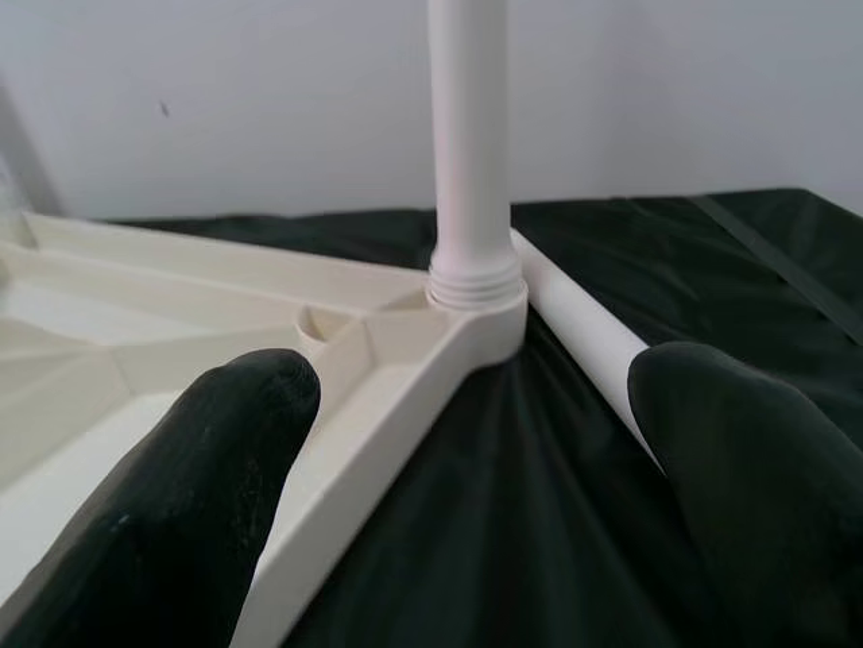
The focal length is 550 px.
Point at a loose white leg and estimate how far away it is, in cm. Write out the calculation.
Location: (580, 317)
Endpoints: (571, 357), (618, 320)
Size in the image = √((618 − 571)² + (357 − 320)²) = 60 px
Actual size ≈ 3.0 cm
Distance from the camera = focal length × actual size / size in the image = 550 × 3.0 / 60 = 27.5 cm
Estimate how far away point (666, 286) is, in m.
0.371
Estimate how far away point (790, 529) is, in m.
0.062
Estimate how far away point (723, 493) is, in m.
0.073
